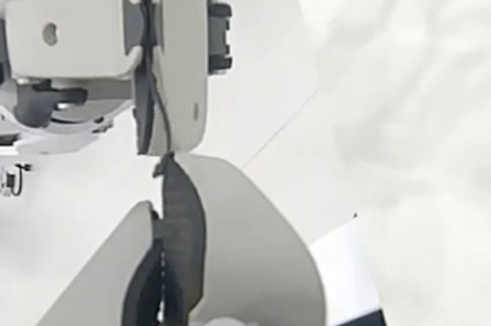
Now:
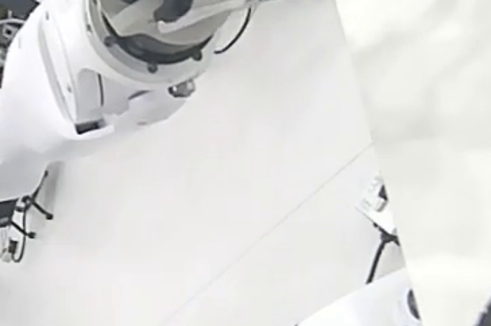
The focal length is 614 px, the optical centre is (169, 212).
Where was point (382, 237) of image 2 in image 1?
hidden
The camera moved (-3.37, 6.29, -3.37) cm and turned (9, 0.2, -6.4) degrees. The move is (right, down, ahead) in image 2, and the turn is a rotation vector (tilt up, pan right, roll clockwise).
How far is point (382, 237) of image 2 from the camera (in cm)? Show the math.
In image 1: hidden, so can't triangulate
Depth by eye: about 130.9 cm
